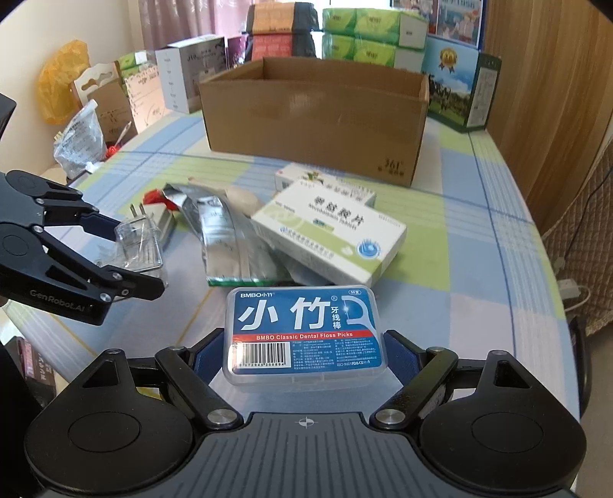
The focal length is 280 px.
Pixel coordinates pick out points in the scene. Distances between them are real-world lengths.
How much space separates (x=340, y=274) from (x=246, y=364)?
120 mm

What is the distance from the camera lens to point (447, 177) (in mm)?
400

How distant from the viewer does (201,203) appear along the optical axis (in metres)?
0.248

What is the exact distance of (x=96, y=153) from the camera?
0.942 meters

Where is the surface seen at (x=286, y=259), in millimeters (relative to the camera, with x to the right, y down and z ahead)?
(-19, -5, 269)

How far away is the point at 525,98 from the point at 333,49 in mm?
540

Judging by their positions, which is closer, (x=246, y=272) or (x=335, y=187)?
(x=246, y=272)

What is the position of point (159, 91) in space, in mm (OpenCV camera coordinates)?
(-744, -883, 1118)

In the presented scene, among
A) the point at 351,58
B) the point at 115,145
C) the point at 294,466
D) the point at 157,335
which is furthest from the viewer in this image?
the point at 115,145

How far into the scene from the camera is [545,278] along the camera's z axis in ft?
0.881

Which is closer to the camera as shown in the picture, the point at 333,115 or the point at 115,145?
the point at 333,115

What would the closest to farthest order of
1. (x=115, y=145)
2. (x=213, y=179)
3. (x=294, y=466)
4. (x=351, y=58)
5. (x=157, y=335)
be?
(x=294, y=466)
(x=157, y=335)
(x=213, y=179)
(x=351, y=58)
(x=115, y=145)

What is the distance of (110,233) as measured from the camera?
0.205 m

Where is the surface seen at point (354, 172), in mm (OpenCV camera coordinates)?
(69, -133, 393)

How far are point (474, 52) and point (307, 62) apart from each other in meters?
0.345

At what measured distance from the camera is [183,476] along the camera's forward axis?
37mm

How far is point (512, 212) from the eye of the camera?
35.2 centimetres

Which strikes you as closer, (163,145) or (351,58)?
(163,145)

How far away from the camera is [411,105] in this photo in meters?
0.286

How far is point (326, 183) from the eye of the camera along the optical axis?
0.339 m

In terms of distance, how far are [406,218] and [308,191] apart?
0.138 metres

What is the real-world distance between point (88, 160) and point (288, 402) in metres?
1.302

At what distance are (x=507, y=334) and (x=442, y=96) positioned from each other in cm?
54.3
